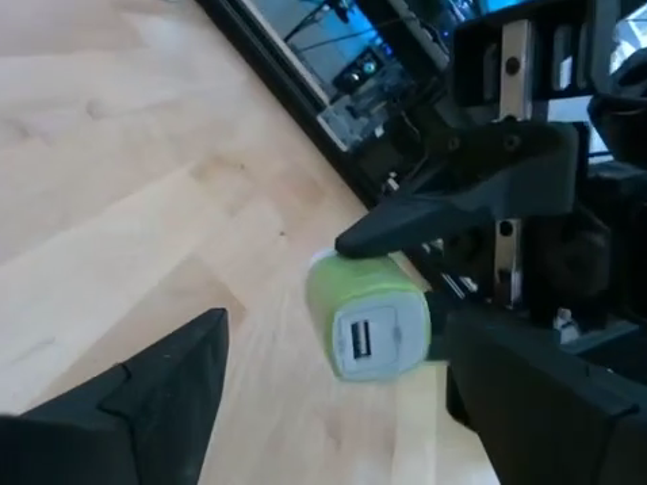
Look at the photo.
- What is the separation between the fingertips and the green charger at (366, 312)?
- 0.4 inches.
